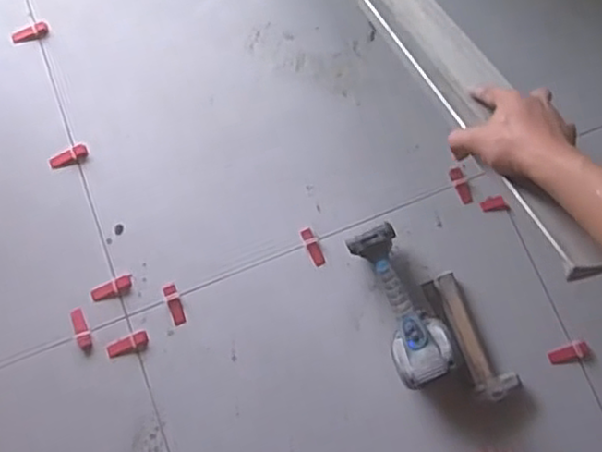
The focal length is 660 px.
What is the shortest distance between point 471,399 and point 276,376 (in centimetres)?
36.3

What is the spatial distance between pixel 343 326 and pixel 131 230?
451mm

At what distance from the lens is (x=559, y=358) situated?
124.2 cm

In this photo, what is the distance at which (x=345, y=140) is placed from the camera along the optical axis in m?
1.334

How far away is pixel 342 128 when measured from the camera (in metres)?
1.341

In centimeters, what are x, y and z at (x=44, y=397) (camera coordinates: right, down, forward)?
(-45.9, 30.7, 126.5)

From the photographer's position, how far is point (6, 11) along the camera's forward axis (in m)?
1.430

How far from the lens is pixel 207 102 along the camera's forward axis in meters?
1.358

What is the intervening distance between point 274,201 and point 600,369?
698mm

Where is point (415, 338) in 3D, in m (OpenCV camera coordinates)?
(0.198, 0.194, 1.142)

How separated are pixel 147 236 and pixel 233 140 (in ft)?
0.820

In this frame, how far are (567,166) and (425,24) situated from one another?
0.338 m

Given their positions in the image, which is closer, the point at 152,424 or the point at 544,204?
the point at 544,204

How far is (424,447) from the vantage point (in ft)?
4.016

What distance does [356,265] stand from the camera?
4.200ft

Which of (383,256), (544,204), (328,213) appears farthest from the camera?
(328,213)

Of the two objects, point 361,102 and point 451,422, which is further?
point 361,102

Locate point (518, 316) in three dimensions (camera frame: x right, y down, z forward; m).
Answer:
(0.428, 0.178, 1.276)

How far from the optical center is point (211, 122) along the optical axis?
4.431 ft

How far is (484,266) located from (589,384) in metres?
0.292

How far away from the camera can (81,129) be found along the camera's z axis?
1366 millimetres

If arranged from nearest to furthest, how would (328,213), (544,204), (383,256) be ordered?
(544,204)
(383,256)
(328,213)
